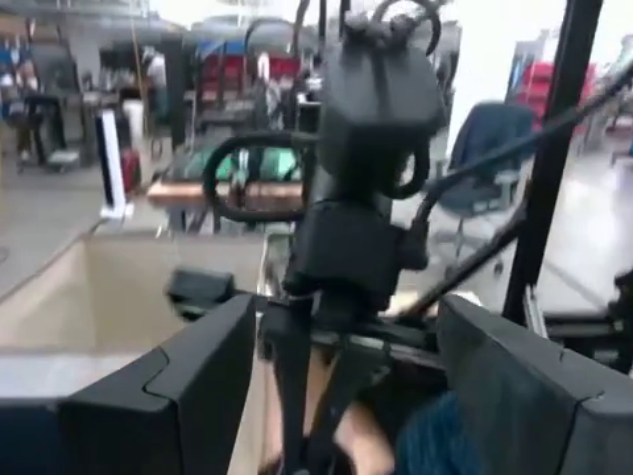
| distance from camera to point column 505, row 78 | 4407 mm |
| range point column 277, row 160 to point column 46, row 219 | 2934 mm |
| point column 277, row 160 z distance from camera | 2004 mm |
